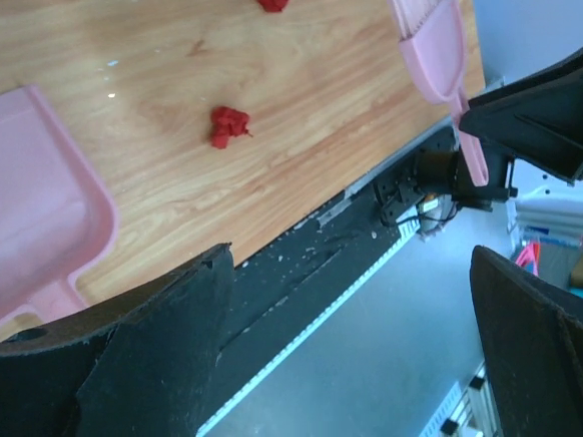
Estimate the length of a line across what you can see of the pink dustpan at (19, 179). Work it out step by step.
True span: about 15.1 cm
Edge pixels: (19, 89), (19, 313)
Span in the image = 313 - 89 = 224 px
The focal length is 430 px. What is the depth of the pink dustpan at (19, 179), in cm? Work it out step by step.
Distance from the camera = focal length * true span / span in the image = 430 * 15.1 / 224 = 29.0 cm
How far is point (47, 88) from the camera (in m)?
0.31
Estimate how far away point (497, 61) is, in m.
0.81
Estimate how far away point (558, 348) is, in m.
0.08
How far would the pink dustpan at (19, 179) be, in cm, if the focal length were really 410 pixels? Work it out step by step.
Distance from the camera = focal length * true span / span in the image = 410 * 15.1 / 224 = 27.6 cm
